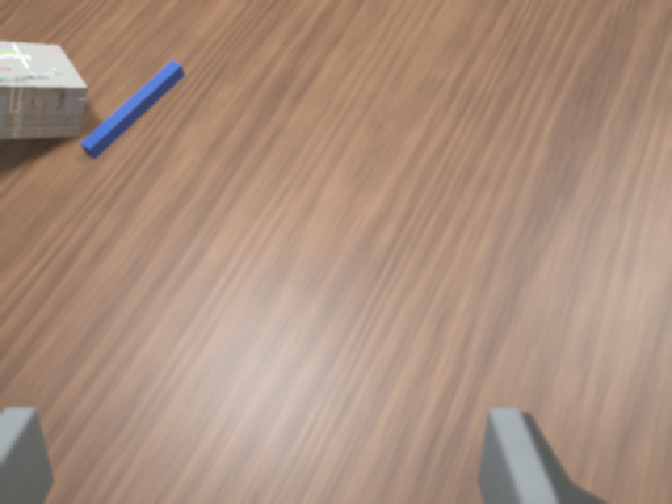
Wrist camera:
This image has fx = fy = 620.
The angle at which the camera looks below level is 59°.
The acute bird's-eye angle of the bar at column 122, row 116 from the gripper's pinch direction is 56°.
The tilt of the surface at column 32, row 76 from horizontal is 32°.
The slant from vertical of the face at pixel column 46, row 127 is 0°.
